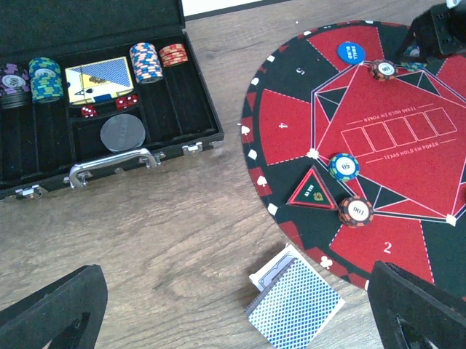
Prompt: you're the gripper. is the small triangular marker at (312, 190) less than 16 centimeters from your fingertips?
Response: nope

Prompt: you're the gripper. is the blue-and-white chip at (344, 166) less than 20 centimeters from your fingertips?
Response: nope

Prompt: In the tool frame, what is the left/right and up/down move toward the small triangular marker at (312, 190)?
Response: 10.3 centimeters right; 10.9 centimeters down

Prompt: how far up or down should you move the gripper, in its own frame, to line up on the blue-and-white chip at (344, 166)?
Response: 8.3 centimeters down

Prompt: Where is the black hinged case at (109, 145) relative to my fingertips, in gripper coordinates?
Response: 17.5 centimeters left; 5.4 centimeters down; 30.1 centimeters forward

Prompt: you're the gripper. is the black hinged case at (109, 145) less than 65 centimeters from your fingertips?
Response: yep

